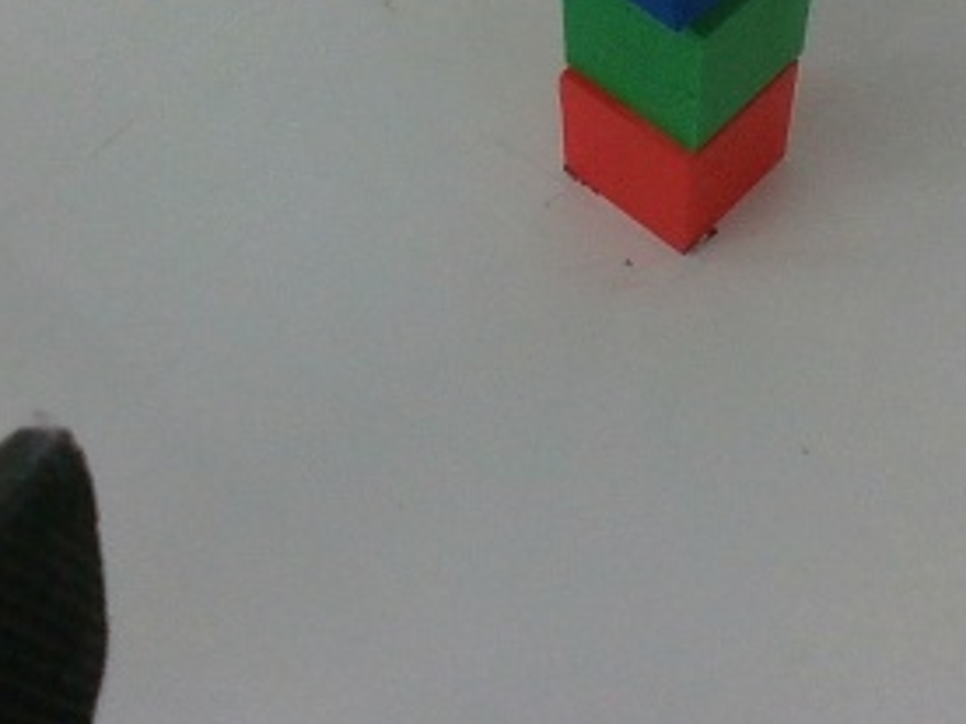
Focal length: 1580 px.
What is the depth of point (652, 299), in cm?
47.2
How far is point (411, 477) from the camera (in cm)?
44.6
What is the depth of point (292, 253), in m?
0.489
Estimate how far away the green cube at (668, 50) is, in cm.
44.4
